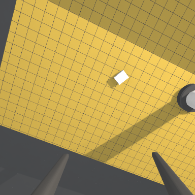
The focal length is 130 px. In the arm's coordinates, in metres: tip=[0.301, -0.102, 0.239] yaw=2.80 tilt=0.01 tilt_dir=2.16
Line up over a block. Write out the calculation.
Block: pixel (121, 77)
Going straight down, the gripper lands at: (109, 94)
Error right in the image ≈ 0.036 m
Error up in the image ≈ 0.055 m
Image right, in the arm's axes = (cos(yaw), sin(yaw)) = (cos(2.80), sin(2.80)) = (-0.942, 0.335)
Image up, in the arm's axes = (-sin(yaw), cos(yaw)) = (-0.335, -0.942)
Move = error right × image right + error up × image up = 0.036 × (-0.942, 0.335) + 0.055 × (-0.335, -0.942) = (-0.052, -0.040) m
Goal = tip + move = (0.301, -0.102) + (-0.052, -0.040) = (0.249, -0.142) m
Length of the move = √((-0.052)² + (-0.040)²) = 0.066 m
Already lined up (within 0.02 m)? 0.066 ≥ 0.02, so no
